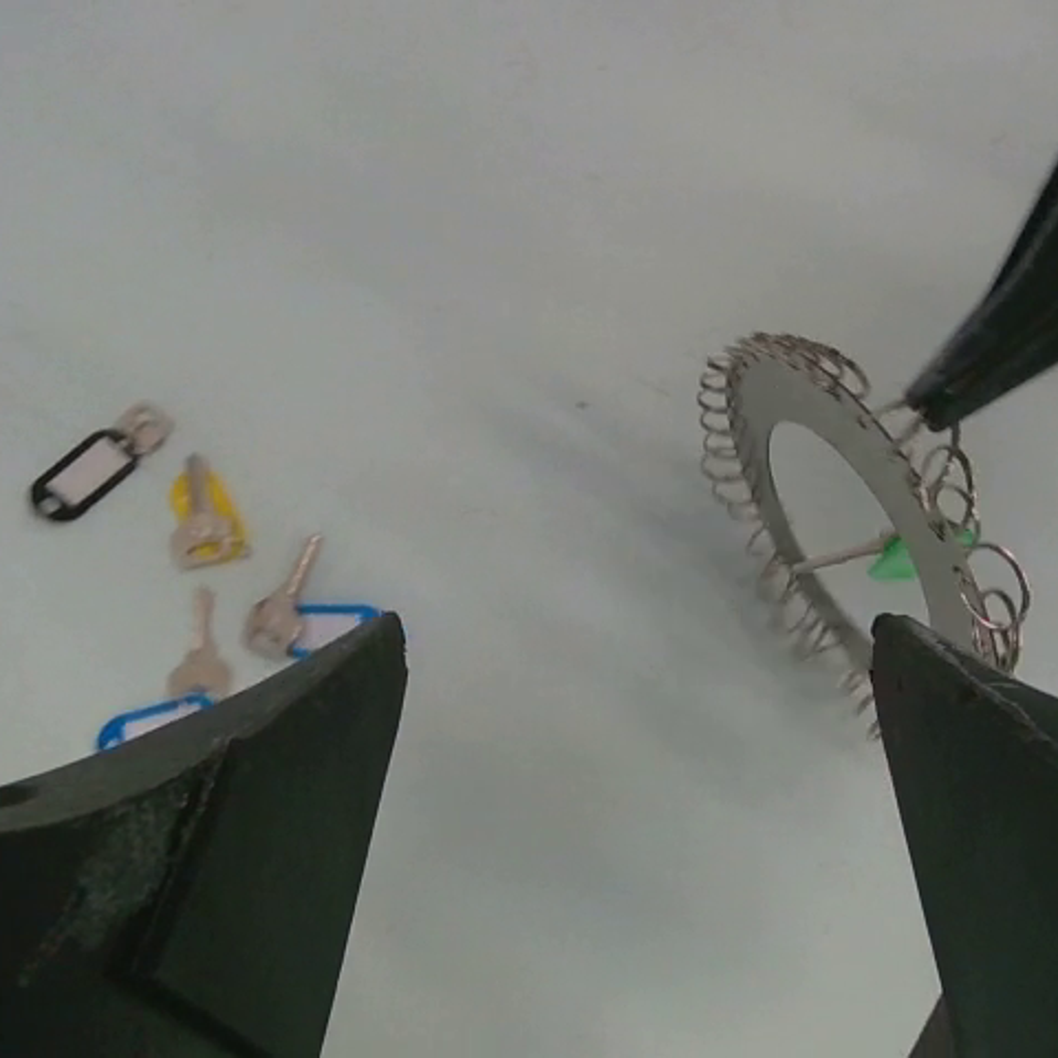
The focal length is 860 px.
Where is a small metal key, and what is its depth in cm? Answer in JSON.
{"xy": [203, 673], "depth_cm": 34.6}
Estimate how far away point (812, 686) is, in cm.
34.6
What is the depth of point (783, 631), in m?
0.35
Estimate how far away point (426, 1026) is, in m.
0.30
